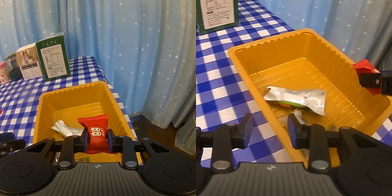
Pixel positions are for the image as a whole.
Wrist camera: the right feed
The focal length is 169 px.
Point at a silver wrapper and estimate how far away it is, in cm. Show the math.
Location: (298, 98)
Edges: (267, 88), (325, 103)
Span in pixels = √((325 - 267)² + (103 - 88)²) = 60 px
Real span ≈ 10.8 cm
Distance = focal length · real span / span in pixels = 169 · 10.8 / 60 = 30.4 cm
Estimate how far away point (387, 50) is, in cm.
102.1
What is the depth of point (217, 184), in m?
0.048
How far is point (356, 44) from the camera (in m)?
1.003
